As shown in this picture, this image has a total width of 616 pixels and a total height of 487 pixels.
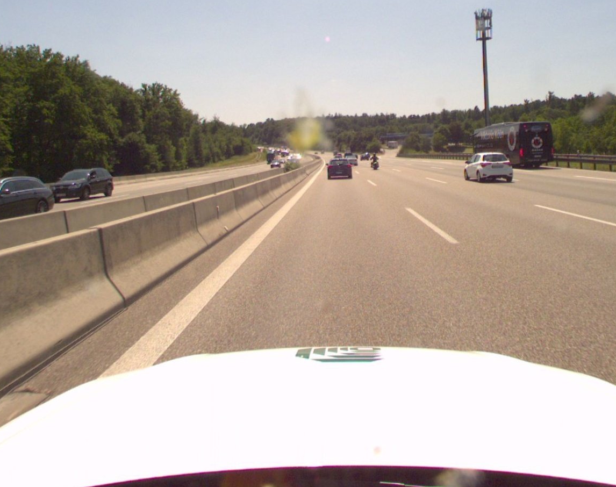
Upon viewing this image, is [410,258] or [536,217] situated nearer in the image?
[410,258]

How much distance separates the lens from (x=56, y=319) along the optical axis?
4548mm

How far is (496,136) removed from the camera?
42.6 m

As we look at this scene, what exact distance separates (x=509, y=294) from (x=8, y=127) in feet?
279

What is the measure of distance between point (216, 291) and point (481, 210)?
1006 cm

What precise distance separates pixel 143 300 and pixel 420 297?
3.07 metres

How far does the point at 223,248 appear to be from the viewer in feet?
32.4

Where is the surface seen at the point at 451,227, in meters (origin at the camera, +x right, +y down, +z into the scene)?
(3.18, -0.37, 11.45)

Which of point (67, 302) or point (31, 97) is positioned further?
point (31, 97)

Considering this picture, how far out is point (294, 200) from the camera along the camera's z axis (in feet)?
67.4

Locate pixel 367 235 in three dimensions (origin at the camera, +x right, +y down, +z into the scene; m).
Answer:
(1.24, -0.21, 10.80)

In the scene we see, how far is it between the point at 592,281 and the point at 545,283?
22.9 inches

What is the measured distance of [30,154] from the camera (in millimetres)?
77206

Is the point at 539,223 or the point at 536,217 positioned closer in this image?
the point at 539,223

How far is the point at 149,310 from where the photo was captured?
19.0 feet

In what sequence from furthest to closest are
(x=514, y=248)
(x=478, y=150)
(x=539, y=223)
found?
(x=478, y=150), (x=539, y=223), (x=514, y=248)

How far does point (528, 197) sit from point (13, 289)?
17.8m

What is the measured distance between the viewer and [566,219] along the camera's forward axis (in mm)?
12224

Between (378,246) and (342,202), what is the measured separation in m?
9.41

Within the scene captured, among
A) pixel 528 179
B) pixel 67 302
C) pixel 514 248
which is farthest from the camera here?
pixel 528 179

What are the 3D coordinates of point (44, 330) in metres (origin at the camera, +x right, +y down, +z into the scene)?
(-2.03, 0.63, 4.33)

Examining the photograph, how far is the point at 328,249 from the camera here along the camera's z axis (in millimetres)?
9266

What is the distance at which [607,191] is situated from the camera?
19.8 metres
